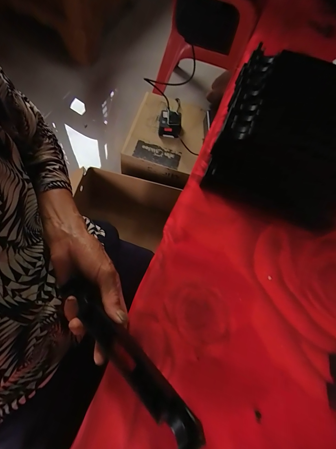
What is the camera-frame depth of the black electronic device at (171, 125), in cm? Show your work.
Edges: (169, 109), (169, 137)
Physical size across the line of sight ~ 9.5 cm
Size in the image = 137 - 109 = 28 px
Focal length ~ 230 px
Depth = focal length * physical size / size in the image = 230 * 9.5 / 28 = 78.0 cm
